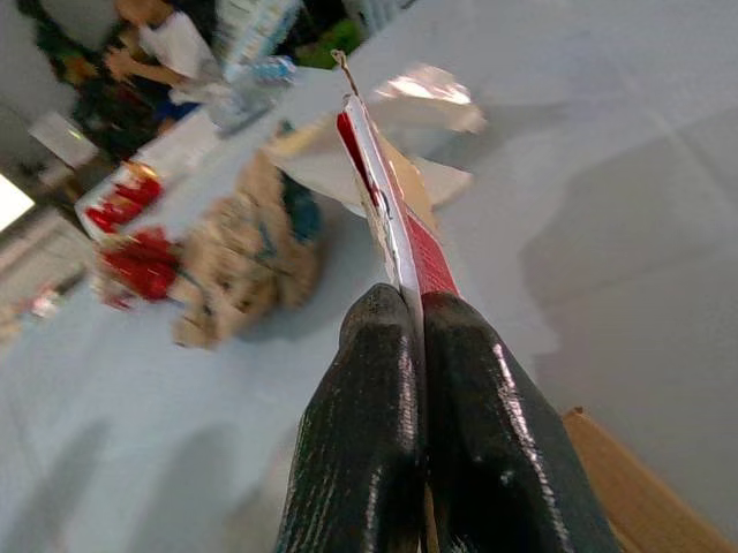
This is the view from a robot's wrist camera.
Q: Which is closest to the camera between the spot at column 498, row 161 and the flat red-and-white packet at column 388, row 207? Reply in plain English.
A: For the spot at column 498, row 161 versus the flat red-and-white packet at column 388, row 207, closer to the camera is the flat red-and-white packet at column 388, row 207.
Q: Please tell me whether the spot at column 232, row 448 or the spot at column 647, row 107 is farther from the camera. Reply in plain English.
A: In terms of distance to the camera, between the spot at column 232, row 448 and the spot at column 647, row 107 the larger belongs to the spot at column 647, row 107.
Q: Which object has the greater depth, the spot at column 586, row 437 or the spot at column 499, row 138? Reply in plain English.
A: In terms of distance to the camera, between the spot at column 586, row 437 and the spot at column 499, row 138 the larger belongs to the spot at column 499, row 138.
Q: Can you measure the spot at column 586, row 437 to the flat red-and-white packet at column 388, row 207? Reply in plain English.
A: The 3D distance between the spot at column 586, row 437 and the flat red-and-white packet at column 388, row 207 comes to 0.102 meters.
